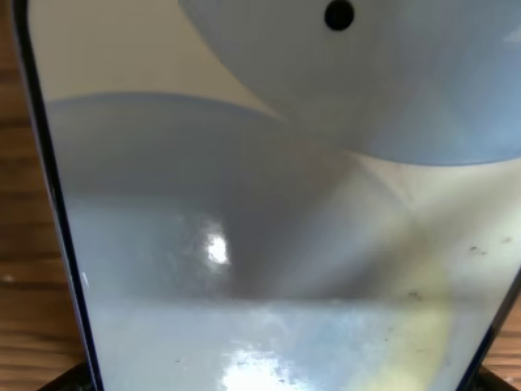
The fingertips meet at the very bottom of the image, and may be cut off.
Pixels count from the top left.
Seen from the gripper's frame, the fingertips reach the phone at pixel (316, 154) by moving 0.01 m right, 0.06 m up and 0.01 m back.
